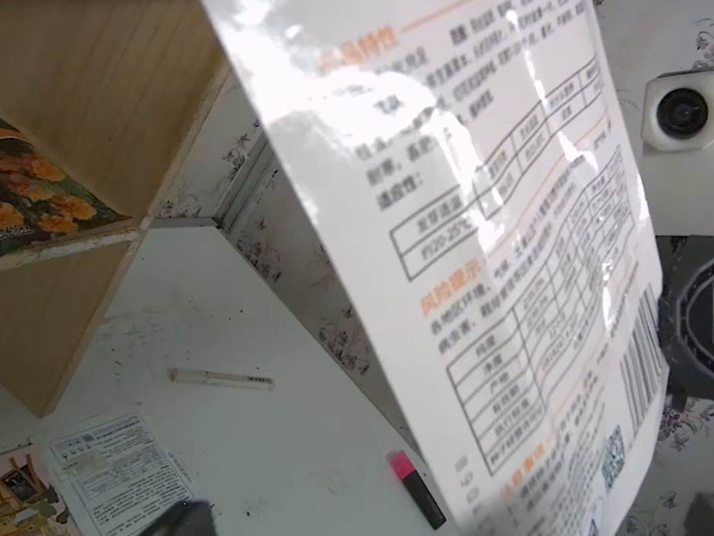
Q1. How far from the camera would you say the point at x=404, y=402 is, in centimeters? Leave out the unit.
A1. 8.3

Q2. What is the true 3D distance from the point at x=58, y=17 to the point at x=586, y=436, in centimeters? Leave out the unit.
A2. 48.9

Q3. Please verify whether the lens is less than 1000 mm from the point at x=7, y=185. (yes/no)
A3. Yes.

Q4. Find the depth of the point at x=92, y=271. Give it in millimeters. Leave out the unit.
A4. 482

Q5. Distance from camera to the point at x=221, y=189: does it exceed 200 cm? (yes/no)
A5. No.

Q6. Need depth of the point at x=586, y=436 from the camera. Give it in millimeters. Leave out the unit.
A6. 119

